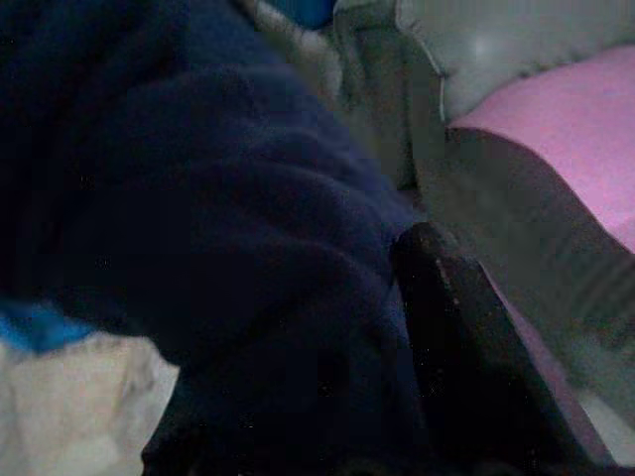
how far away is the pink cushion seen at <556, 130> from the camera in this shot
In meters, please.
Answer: Approx. 0.512 metres
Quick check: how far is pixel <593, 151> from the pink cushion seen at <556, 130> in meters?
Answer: Approx. 0.052 metres
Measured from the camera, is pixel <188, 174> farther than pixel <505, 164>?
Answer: No
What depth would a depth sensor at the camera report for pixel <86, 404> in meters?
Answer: Approx. 0.885 metres
